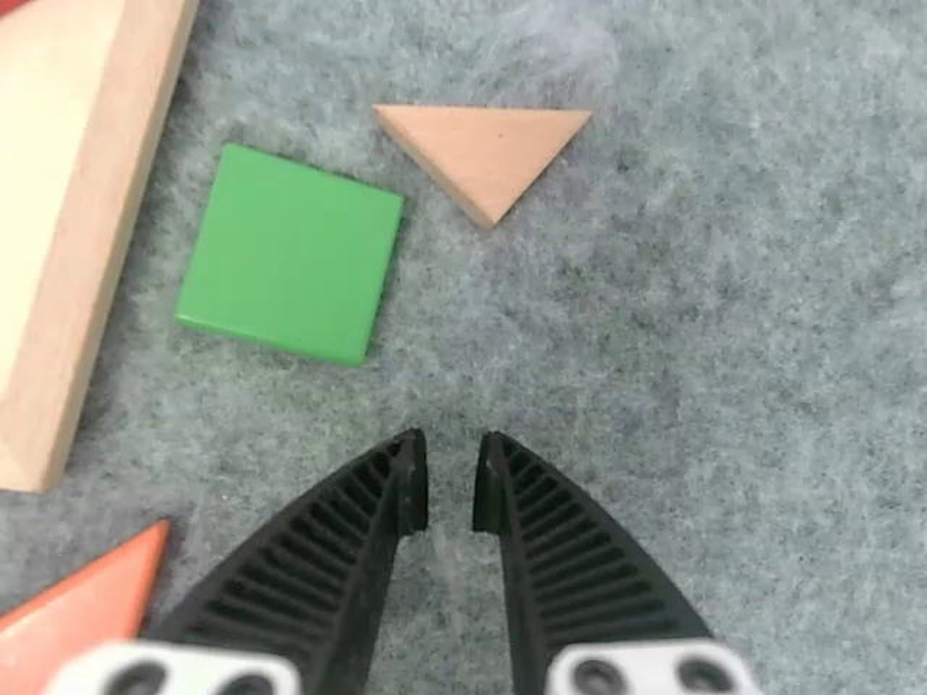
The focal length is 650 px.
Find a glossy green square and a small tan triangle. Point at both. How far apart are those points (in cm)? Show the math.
Glossy green square: at (291, 254), depth ≈ 12.0 cm
Small tan triangle: at (485, 152), depth ≈ 13.3 cm
Gap across the image ≈ 4.2 cm
Depth gap = 13.3 − 12.0 = 1.3 cm
Total distance = √(gap across the image² + depth gap²) = √(4.2² + 1.3²) = 4.4 cm
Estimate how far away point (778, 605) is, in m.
0.15
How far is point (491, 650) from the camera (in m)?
0.13
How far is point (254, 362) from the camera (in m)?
0.13
